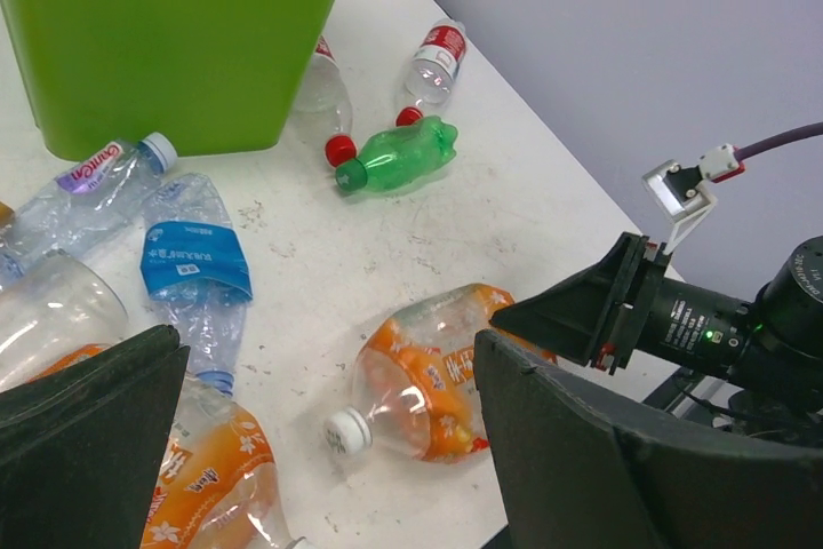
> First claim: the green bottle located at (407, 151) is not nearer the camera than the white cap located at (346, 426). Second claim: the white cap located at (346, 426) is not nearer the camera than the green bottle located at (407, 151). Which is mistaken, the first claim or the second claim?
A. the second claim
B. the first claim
A
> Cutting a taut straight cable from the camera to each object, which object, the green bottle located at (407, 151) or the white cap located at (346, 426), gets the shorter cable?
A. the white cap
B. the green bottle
A
